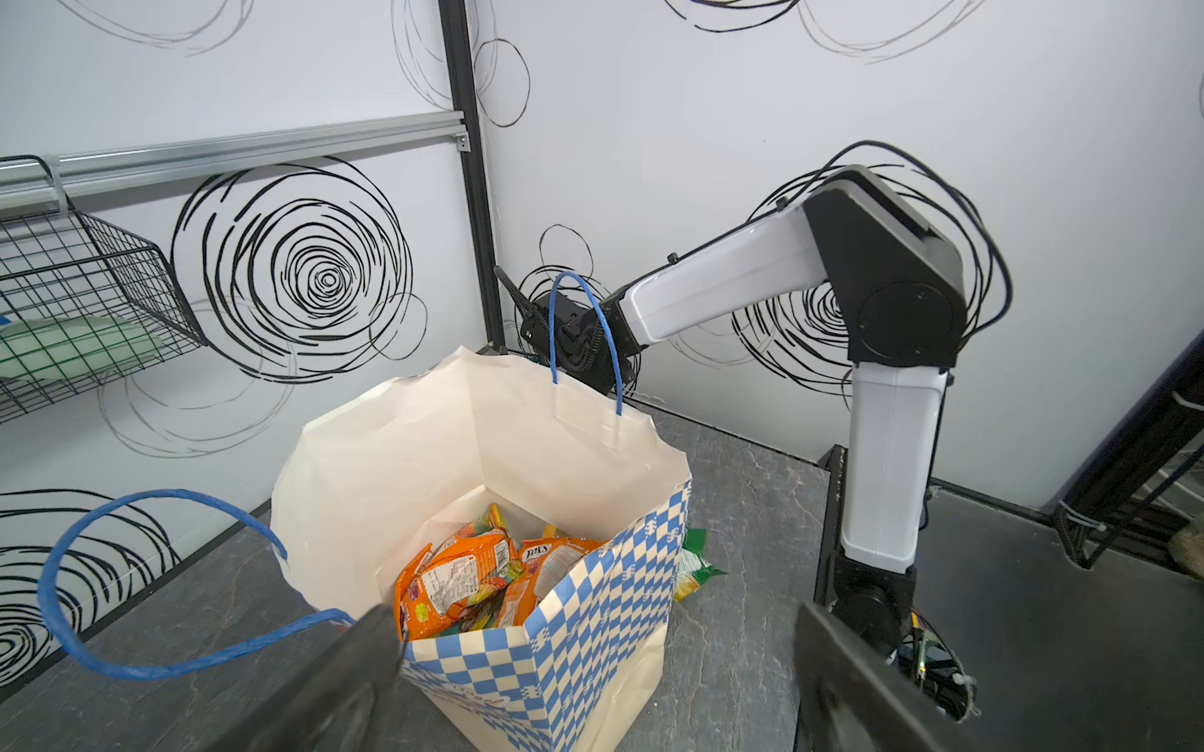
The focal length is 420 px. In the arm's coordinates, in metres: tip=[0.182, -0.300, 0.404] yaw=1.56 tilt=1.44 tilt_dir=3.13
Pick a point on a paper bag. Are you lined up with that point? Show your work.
Paper bag: pixel (587, 625)
Where the gripper would land if lowered straight down: below the image
Gap right in the image ≈ -0.001 m
Gap up in the image ≈ 0.089 m
Image right, in the arm's axes = (cos(yaw), sin(yaw)) = (cos(1.56), sin(1.56)) = (0.011, 1.000)
Image up, in the arm's axes = (-sin(yaw), cos(yaw)) = (-1.000, 0.011)
Move = gap right · image right + gap up · image up = -0.001 · (0.011, 1.000) + 0.089 · (-1.000, 0.011) = (-0.089, 0.000) m
Goal = tip + move = (0.182, -0.300) + (-0.089, 0.000) = (0.093, -0.300) m
Length of the move = √((-0.089)² + 0.000²) = 0.089 m
Lined up (within 0.02 m)? 0.089 ≥ 0.02, so no
